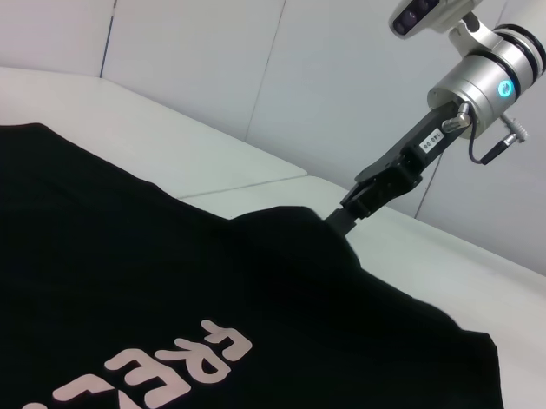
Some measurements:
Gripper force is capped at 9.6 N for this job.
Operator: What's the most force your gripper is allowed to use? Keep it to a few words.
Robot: 9.6 N at most
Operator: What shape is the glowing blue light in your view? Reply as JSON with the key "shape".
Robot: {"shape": "circle"}
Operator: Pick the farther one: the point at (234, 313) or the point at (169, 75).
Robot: the point at (169, 75)
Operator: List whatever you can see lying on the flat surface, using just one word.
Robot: Fabric
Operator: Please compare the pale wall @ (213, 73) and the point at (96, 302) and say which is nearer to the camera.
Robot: the point at (96, 302)
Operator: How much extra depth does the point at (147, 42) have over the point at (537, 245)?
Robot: 0.254 m
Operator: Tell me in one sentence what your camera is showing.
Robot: A robot arm's gripper is at the edge of a black piece of fabric with pale pink letters, spread on a white surface in front of pale panels.
